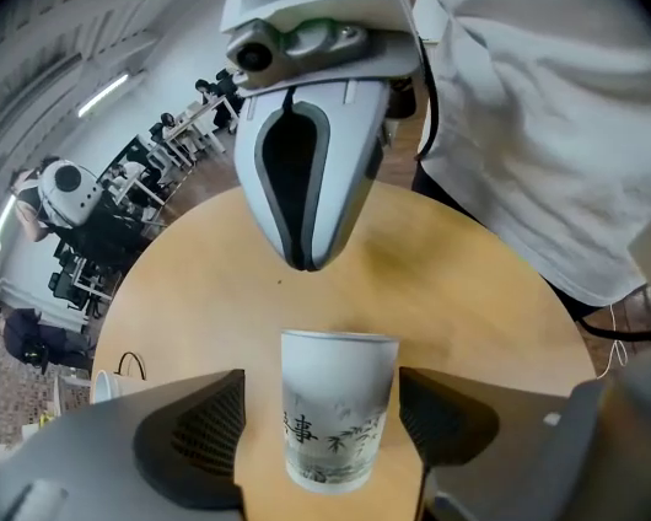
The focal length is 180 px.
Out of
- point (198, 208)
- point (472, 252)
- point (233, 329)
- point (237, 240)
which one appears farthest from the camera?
point (198, 208)

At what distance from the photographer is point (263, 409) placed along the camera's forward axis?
0.416 ft

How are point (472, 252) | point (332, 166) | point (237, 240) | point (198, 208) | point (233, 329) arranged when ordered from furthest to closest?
1. point (198, 208)
2. point (237, 240)
3. point (233, 329)
4. point (472, 252)
5. point (332, 166)

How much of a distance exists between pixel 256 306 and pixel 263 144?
0.148 meters

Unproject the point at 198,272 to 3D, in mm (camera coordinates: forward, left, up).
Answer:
(239, 187, -14)

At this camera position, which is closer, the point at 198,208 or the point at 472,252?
the point at 472,252

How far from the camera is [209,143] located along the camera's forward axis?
331.0cm

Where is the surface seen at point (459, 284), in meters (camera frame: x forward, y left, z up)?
(0.135, -0.113, -0.018)

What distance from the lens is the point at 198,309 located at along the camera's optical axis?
8.07 inches

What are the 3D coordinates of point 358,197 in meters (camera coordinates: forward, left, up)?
(0.111, -0.020, 0.039)

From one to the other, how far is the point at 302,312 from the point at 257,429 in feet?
0.384

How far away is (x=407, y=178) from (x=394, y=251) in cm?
170.9

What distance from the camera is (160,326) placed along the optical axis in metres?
0.216

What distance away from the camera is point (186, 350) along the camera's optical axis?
0.180 metres

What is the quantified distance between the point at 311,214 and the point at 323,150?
0.040 meters

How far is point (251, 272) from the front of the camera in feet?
0.675

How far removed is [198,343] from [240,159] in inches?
7.99

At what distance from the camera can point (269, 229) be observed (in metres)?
0.125

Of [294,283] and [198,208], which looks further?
[198,208]

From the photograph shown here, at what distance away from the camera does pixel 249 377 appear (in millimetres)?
145

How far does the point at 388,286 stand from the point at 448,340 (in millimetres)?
65

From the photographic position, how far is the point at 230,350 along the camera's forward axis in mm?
164

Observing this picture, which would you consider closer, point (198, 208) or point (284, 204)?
point (284, 204)
